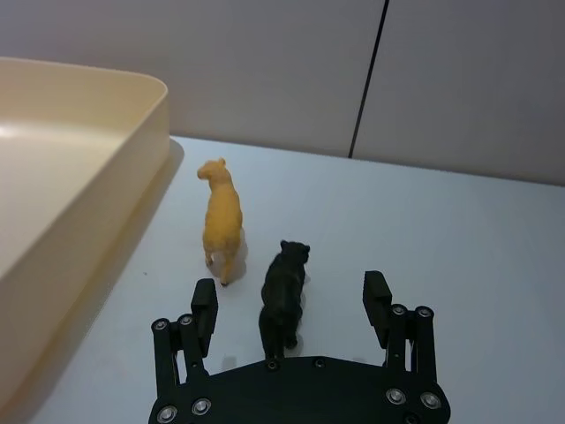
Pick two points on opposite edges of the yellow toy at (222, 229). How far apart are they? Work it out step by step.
Physical size ~ 10.0 cm
Opposite edges: (217, 160), (226, 284)
Apparent size = sqrt((226 - 217)**2 + (284 - 160)**2) = 124 px
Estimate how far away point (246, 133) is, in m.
0.438
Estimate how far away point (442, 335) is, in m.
0.263
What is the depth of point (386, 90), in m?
0.386
